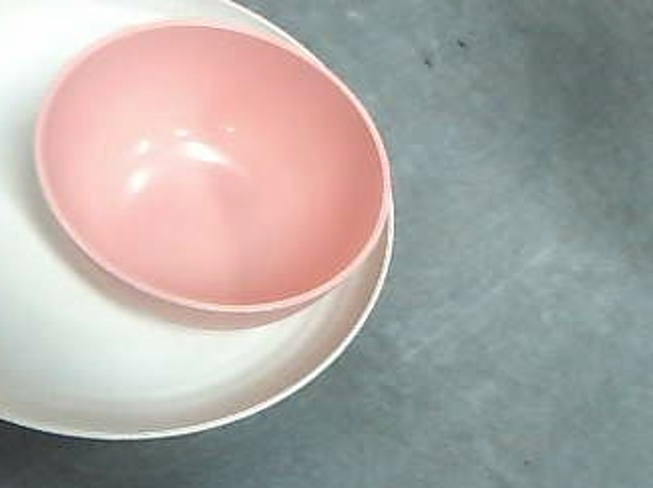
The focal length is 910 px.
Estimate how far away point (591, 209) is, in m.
0.440
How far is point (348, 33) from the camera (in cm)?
43.3
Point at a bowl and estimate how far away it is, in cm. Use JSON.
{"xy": [211, 165], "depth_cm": 36.0}
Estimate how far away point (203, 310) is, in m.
0.298
